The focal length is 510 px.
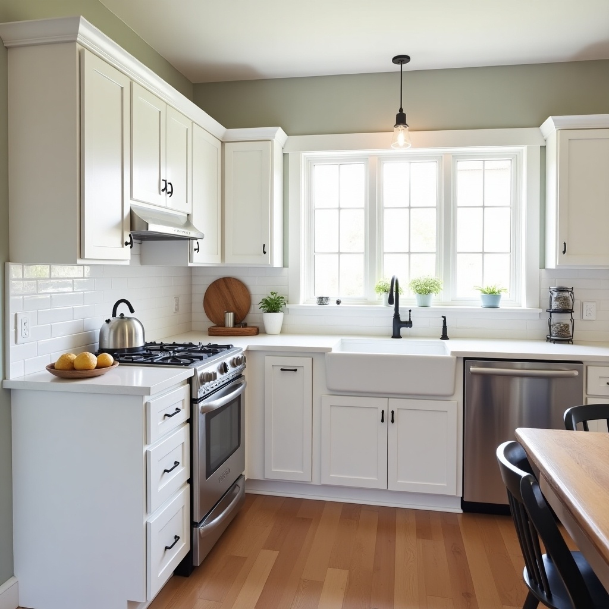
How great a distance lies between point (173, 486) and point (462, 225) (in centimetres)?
262

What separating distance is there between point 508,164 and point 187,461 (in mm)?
2914

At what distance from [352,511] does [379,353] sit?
37.3 inches

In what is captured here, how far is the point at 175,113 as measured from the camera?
111 inches

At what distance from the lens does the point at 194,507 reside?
2379 mm

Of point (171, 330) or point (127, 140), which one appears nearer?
point (127, 140)

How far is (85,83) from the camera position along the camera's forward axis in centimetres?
205

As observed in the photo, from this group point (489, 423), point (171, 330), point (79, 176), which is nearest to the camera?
point (79, 176)

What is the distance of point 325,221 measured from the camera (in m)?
3.84

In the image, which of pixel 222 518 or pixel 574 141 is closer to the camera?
pixel 222 518

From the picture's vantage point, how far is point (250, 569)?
2400mm

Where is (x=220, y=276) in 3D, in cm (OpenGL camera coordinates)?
(-63, 21, -384)

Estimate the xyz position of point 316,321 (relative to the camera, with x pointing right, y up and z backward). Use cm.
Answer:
(8, -12, -372)

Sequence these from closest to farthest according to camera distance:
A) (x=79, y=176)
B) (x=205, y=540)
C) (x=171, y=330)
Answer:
(x=79, y=176)
(x=205, y=540)
(x=171, y=330)

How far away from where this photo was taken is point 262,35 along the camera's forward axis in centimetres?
305

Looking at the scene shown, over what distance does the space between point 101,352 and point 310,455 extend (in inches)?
53.9

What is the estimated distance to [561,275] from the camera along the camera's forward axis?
344 centimetres

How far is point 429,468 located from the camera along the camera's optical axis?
116 inches

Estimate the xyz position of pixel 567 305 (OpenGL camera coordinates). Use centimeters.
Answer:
(170, -1, -330)

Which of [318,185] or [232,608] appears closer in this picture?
[232,608]

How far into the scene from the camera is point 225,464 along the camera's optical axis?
2738 millimetres

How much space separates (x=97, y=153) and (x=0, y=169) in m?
0.38

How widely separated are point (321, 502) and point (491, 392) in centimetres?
122
